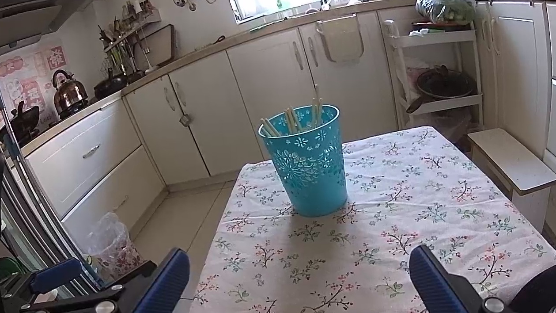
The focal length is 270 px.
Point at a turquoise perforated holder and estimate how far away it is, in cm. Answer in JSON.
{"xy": [308, 160], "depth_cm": 39.9}
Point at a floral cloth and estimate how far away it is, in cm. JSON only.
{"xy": [298, 300], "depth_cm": 31.9}
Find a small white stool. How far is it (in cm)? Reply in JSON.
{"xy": [512, 166], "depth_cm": 63.0}
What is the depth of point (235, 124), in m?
1.405
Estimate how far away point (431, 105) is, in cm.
97.9
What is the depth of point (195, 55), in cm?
121.9
